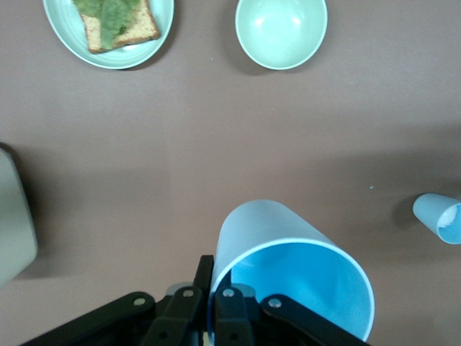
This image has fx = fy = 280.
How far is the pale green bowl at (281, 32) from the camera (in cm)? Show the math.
Real size ≈ 13.3 cm
Edges: (237, 34), (324, 34)
Size in the image = 324 - 237 = 87 px
Depth = focal length · real size / size in the image = 280 · 13.3 / 87 = 42.8 cm
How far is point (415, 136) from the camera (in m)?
0.52
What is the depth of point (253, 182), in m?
0.54
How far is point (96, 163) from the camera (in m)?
0.52
